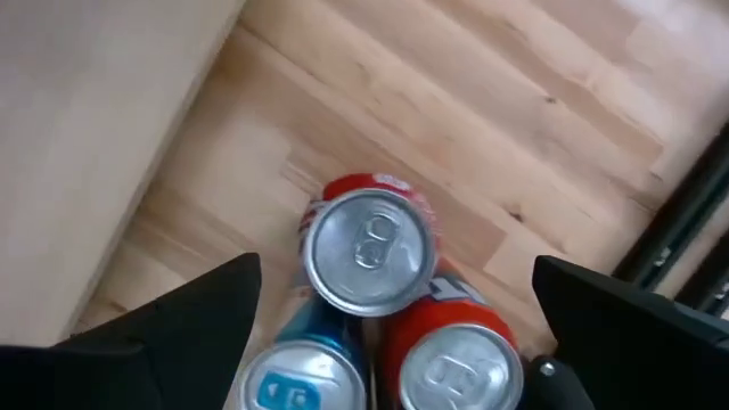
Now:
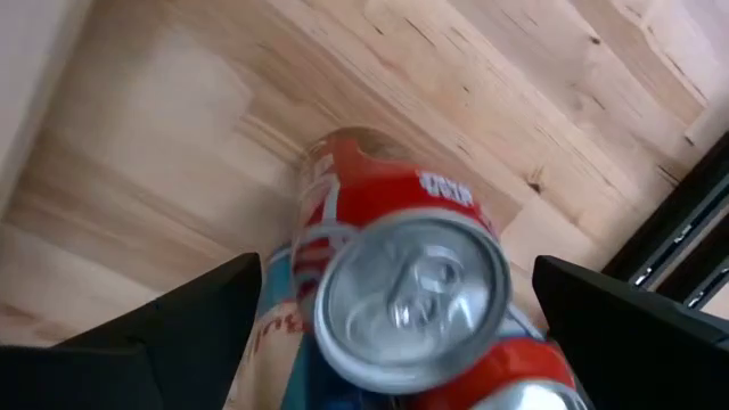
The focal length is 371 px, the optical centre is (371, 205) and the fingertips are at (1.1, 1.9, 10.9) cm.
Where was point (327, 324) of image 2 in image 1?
[314, 264]
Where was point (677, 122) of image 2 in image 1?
[640, 161]
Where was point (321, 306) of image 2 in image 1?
[311, 252]
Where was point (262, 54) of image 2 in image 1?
[298, 121]
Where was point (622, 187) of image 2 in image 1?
[599, 217]
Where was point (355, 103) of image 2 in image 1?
[363, 152]
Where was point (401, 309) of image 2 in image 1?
[360, 256]
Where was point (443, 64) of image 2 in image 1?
[428, 122]
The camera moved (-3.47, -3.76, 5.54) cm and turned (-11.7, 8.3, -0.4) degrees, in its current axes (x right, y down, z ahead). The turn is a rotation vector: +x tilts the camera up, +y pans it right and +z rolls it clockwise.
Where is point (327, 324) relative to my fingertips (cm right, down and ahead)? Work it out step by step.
Same point in image 1: (314, 264)
Lens distortion: small
Corrected for the turn = (314, 264) rotated by (11.7, -8.3, 0.4) degrees = (258, 188)
Disparity in y = 188 − 324 = -136 px
Pixels from centre = 188 − 205 = -17 px
Depth = (focal length × move down − pixels from centre × move ahead) / disparity = (371 × (-3.76) − (-17) × 5.54) / (-136) = (-1394.96 − (-94.18)) / (-136) = -1300.78 / (-136) = 9.6 cm
Right of the camera = (x − centre x) × depth / focal length = (327 − 371) × 9.6 / 371 = -1.1 cm
Down from the camera = (y − centre y) × depth / focal length = (324 − 205) × 9.6 / 371 = 3.1 cm
From the fingertips = (right, down, depth) − fingertips = (-1.1, 3.1, 9.6) − (1.1, 1.9, 10.9) = (-2.2, 1.2, -1.3) cm
Would the fingertips close on that exact spot? maybe
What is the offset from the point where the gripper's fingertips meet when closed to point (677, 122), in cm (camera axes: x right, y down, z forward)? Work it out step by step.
Same point in image 1: (640, 161)
Lens distortion: small
Corrected for the turn = (640, 161) rotated by (11.7, -8.3, 0.4) degrees = (575, 90)
Disparity in x = 575 − 677 = -102 px
Pixels from centre = 575 − 371 = 204 px
Depth = (focal length × move right − pixels from centre × move ahead) / disparity = (371 × (-3.47) − 204 × 5.54) / (-102) = (-1287.37 − 1130.16) / (-102) = -2417.53 / (-102) = 23.7 cm
Right of the camera ≈ 19.8 cm
Down from the camera ≈ -5.4 cm
From the fingertips = (right, down, depth) − fingertips = (19.8, -5.4, 23.7) − (1.1, 1.9, 10.9) = (18.7, -7.3, 12.8) cm
Would the fingertips close on that exact spot? no
